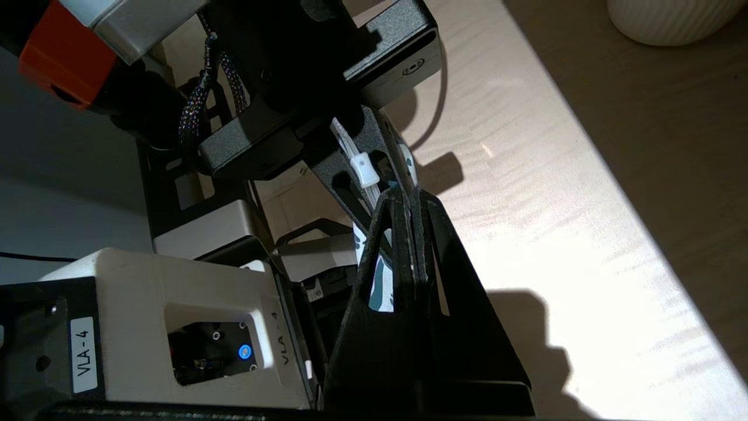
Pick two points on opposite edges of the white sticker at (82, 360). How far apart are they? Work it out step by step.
Physical span: about 4.0 cm
Endpoints: (80, 318), (85, 391)
Apparent span = sqrt((85 - 80)^2 + (391 - 318)^2) = 73 px
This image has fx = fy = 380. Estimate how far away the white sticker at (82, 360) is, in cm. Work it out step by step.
Distance = focal length * physical span / apparent span = 380 * 4.0 / 73 = 20.8 cm
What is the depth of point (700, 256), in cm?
26.1
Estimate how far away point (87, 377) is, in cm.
20.3
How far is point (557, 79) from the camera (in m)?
0.326
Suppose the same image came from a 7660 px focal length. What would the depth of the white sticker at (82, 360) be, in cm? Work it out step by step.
Distance = focal length * physical span / apparent span = 7660 * 4.0 / 73 = 419.7 cm
